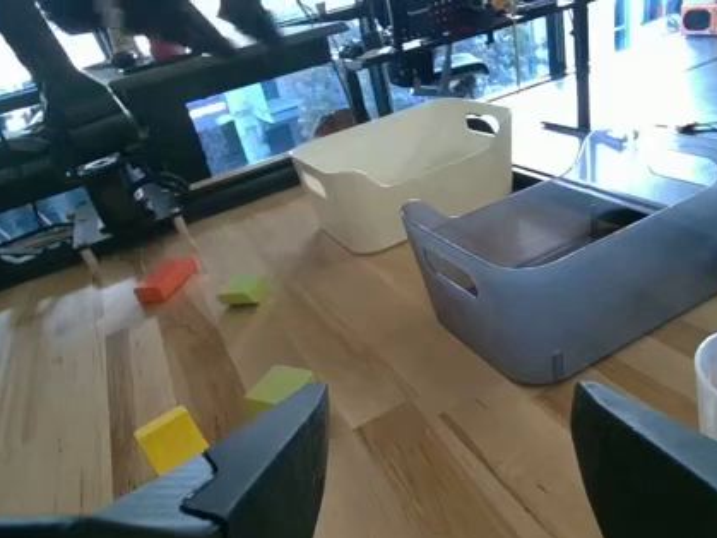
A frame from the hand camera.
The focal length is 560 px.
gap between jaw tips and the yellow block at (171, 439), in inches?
9.7
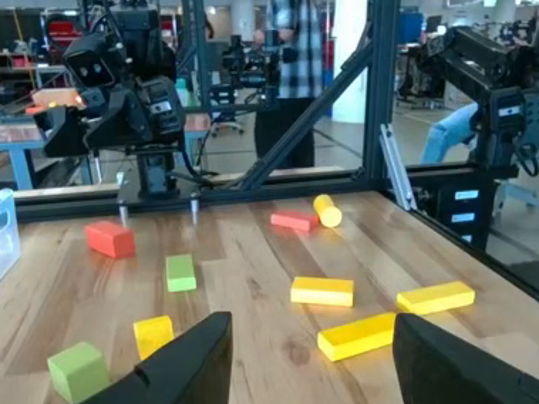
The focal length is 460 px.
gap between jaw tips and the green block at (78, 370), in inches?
11.0
